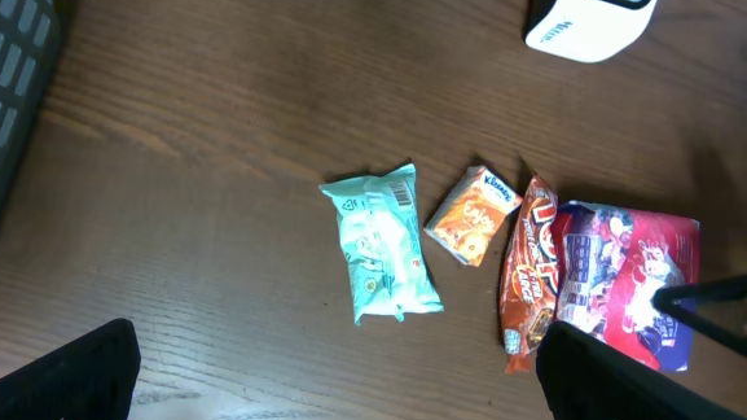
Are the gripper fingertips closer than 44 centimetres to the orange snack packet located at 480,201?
Yes.
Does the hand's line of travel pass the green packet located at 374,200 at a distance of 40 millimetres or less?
No.
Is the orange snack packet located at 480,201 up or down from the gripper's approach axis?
Down.
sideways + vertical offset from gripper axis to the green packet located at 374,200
3.1 centimetres right, 8.1 centimetres down.
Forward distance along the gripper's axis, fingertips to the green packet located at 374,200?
23.3 centimetres forward.
